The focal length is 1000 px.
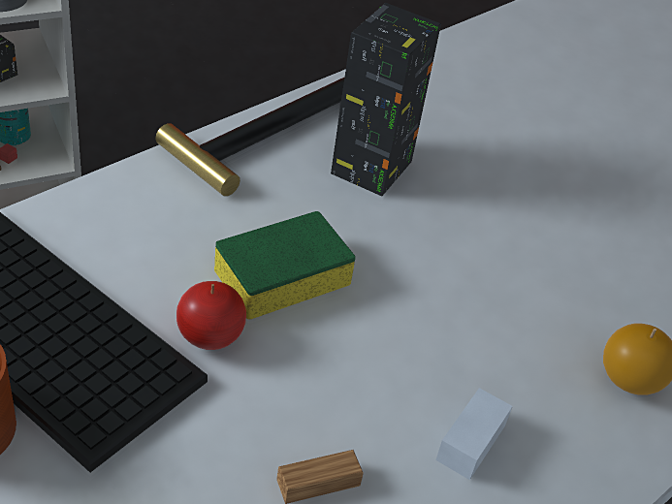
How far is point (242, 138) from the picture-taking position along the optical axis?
3.611 ft

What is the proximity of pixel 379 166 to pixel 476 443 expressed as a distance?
350 mm

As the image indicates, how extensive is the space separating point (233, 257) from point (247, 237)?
0.100ft

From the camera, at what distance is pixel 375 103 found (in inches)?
40.11

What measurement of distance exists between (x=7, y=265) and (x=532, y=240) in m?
0.53

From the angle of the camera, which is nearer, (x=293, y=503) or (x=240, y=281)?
(x=293, y=503)

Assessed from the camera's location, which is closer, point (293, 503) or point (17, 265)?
point (293, 503)

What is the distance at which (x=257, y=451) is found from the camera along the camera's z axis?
83.4 centimetres

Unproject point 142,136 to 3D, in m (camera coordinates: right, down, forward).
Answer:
(-0.500, -0.299, 2.584)

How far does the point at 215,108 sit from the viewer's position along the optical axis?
2.71 m

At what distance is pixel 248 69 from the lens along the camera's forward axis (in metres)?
2.86

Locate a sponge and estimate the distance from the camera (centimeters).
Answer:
(284, 263), 94.2 centimeters

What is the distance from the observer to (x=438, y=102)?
1.23 m

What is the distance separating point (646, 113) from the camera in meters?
1.27

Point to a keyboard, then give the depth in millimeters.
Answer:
(62,340), 876 millimeters

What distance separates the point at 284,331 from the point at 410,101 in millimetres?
281

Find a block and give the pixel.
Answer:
[473,433]

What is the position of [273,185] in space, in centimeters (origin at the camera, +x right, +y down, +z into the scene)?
(-6.7, -7.2, 108.2)

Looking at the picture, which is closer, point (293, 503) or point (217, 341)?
point (293, 503)

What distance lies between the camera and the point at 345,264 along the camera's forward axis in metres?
0.96
